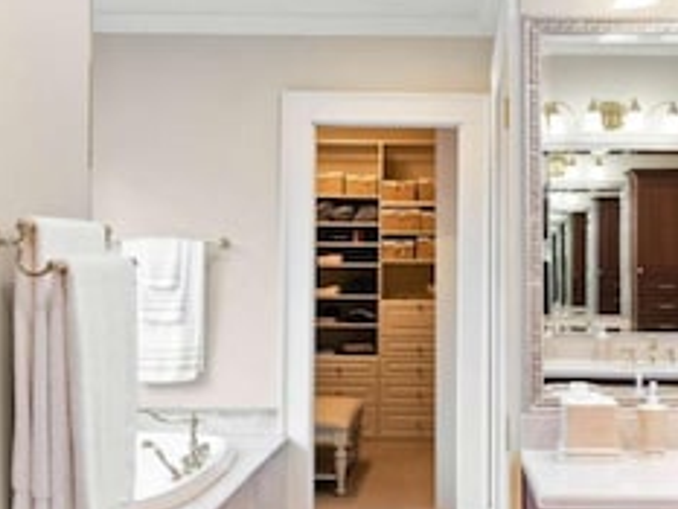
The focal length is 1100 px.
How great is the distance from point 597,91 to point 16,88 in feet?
5.44

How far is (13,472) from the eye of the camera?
2099mm

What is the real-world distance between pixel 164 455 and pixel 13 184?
3.10 m

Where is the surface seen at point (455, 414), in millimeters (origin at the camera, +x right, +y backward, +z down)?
(633, -5861, 863)

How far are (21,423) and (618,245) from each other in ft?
5.91

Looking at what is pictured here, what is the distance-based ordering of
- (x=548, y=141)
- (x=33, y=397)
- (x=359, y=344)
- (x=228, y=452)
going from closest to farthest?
(x=33, y=397), (x=548, y=141), (x=228, y=452), (x=359, y=344)

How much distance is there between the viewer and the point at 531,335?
9.99 ft

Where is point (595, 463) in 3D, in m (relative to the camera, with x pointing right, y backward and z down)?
(0.66, -2.77, 0.54)

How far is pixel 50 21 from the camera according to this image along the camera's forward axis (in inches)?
92.4

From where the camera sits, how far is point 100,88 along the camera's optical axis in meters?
5.43

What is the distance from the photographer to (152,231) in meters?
5.41

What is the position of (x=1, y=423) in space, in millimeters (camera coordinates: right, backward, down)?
(-624, -2120, 317)

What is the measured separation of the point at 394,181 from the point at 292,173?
301 centimetres

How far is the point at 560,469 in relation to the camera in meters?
2.69

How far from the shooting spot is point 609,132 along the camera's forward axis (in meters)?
3.12

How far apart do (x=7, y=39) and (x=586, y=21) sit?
1.59 metres

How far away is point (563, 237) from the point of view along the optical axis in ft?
10.1

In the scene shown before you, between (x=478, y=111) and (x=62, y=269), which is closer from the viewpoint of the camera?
(x=62, y=269)

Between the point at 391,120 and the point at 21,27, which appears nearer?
the point at 21,27

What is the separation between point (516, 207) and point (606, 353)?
0.50 metres

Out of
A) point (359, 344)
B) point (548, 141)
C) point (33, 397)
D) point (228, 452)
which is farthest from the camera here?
point (359, 344)

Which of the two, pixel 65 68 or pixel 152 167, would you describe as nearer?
pixel 65 68

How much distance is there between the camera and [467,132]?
529 cm
